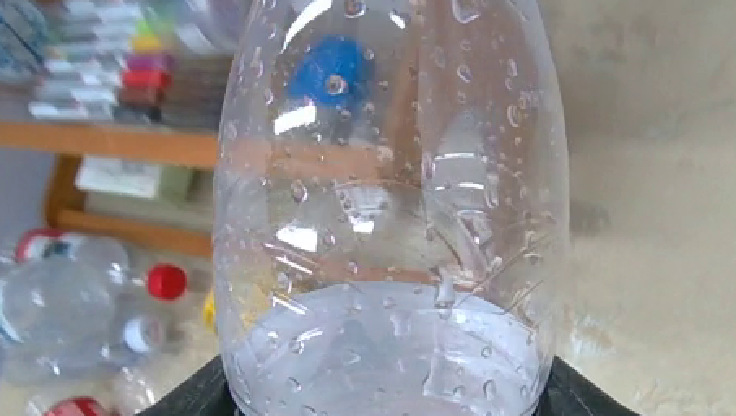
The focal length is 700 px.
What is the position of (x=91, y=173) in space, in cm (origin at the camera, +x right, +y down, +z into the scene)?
(-25.5, -3.1, 66.6)

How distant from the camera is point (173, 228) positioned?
2.112 ft

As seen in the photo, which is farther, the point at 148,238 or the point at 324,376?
the point at 148,238

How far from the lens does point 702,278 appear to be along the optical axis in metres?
0.418

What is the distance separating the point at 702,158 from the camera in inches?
17.40

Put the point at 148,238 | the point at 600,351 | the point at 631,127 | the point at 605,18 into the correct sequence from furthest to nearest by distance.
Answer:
the point at 148,238 > the point at 605,18 > the point at 631,127 > the point at 600,351

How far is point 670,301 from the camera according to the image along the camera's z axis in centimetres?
42.3

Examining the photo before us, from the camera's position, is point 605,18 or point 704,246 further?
point 605,18

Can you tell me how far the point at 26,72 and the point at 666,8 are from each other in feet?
1.524

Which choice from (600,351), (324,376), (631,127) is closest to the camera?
(324,376)

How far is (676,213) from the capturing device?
0.439 m

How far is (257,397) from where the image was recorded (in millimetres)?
108

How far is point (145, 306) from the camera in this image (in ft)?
2.013

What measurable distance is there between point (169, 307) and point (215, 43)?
0.290 metres

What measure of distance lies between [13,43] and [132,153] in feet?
0.474

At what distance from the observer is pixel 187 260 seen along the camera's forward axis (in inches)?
24.72

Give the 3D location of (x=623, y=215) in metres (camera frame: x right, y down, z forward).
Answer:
(0.167, 0.005, 0.456)

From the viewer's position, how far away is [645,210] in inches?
17.71

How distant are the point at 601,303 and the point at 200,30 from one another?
296mm

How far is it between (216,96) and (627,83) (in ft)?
0.897

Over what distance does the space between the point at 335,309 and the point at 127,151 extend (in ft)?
1.330

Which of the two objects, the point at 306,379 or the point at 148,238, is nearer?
the point at 306,379

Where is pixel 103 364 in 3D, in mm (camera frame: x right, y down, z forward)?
(-232, 138, 612)
